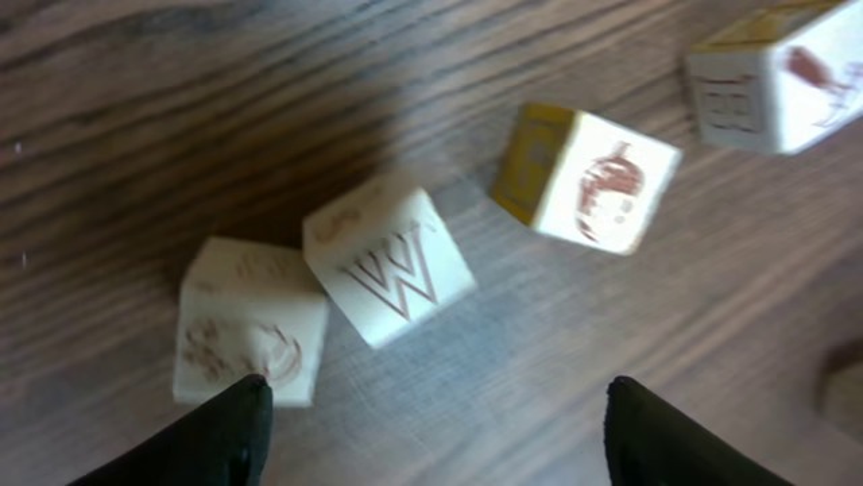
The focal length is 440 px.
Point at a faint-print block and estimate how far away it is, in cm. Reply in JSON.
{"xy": [250, 338], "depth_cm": 9.6}
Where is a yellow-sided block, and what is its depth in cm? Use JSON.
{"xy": [593, 182], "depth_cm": 10.3}
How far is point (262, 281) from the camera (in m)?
0.097
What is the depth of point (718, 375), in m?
0.187
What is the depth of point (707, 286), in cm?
16.6
